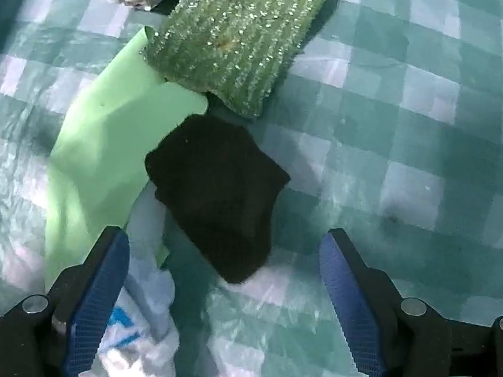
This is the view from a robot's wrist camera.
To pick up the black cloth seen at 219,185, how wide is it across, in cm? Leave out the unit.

7

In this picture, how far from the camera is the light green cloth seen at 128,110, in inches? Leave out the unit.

8

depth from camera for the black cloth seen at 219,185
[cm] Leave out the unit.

15

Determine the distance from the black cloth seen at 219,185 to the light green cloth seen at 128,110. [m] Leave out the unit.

0.08

